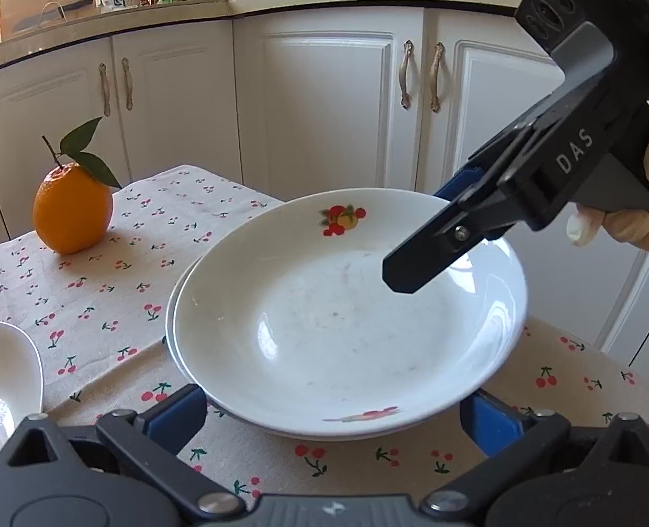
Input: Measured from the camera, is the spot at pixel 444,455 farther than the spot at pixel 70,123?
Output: nope
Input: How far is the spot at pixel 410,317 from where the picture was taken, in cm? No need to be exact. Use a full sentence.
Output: The spot at pixel 410,317 sits 20 cm from the camera.
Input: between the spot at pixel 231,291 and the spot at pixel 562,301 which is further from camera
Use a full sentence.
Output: Of the spot at pixel 231,291 and the spot at pixel 562,301, the one with the larger depth is the spot at pixel 562,301.
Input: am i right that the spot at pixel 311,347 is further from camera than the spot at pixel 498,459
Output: yep
